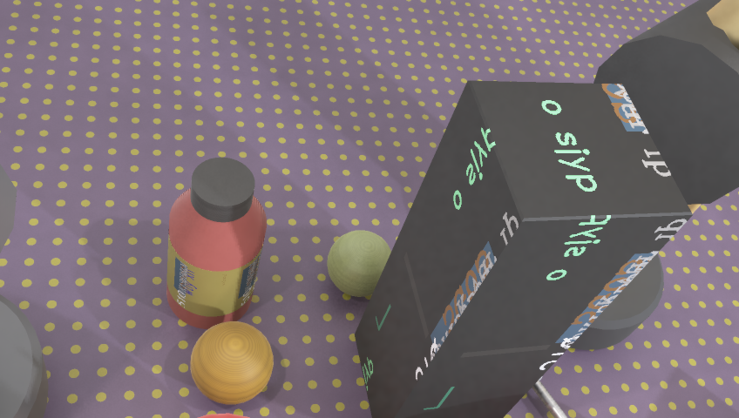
Out of the box at 513,246 and the spot at pixel 268,323, which is closer in?
Answer: Of the box at 513,246 and the spot at pixel 268,323, nearest the camera position is the box at 513,246.
the depth at the spot at pixel 639,63?
Answer: The spot at pixel 639,63 is at a depth of 34.8cm.
Report the depth difference of the ball at 357,262 with respect to the bottle at 214,245.
Answer: In this image, the ball at 357,262 is behind the bottle at 214,245 by roughly 6.6cm.
Camera distance of the spot at pixel 459,402?
Answer: The distance from the camera to the spot at pixel 459,402 is 38.6cm.
Let me know the depth of the spot at pixel 696,235.
Answer: The spot at pixel 696,235 lies at roughly 56.6cm from the camera.
